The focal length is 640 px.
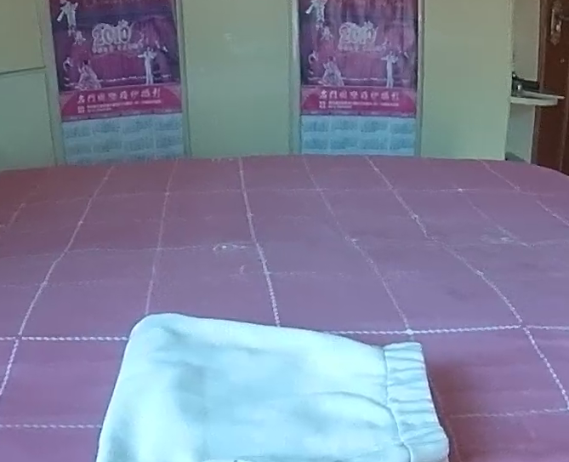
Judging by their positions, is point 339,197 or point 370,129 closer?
point 339,197

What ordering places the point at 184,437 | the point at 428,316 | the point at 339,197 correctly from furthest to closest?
the point at 339,197, the point at 428,316, the point at 184,437

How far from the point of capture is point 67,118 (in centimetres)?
193.4

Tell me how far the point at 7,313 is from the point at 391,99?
156.4cm

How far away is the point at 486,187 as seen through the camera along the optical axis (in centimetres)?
134.3

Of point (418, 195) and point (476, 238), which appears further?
point (418, 195)

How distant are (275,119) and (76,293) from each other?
4.313ft

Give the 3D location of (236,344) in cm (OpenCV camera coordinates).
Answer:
(-4.8, 11.5, 64.1)

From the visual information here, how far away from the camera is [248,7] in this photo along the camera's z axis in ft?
6.204

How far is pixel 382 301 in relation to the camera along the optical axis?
0.806 meters

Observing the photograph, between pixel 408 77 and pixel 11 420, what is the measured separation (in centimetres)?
175.5

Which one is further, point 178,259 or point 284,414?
point 178,259

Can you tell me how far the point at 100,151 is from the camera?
1986 mm

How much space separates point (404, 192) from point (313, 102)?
833mm

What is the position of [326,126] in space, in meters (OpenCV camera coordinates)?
(0.139, -0.341, 2.054)

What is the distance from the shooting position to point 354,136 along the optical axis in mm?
2073

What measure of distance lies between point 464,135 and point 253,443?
5.957 feet

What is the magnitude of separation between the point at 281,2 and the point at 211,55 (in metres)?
0.274

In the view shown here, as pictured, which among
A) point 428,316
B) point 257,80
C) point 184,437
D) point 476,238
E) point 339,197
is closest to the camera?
point 184,437

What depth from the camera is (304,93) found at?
200.7cm

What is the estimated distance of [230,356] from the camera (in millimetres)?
619

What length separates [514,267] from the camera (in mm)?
928

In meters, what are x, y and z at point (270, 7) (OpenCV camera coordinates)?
(-0.024, -0.699, 1.901)
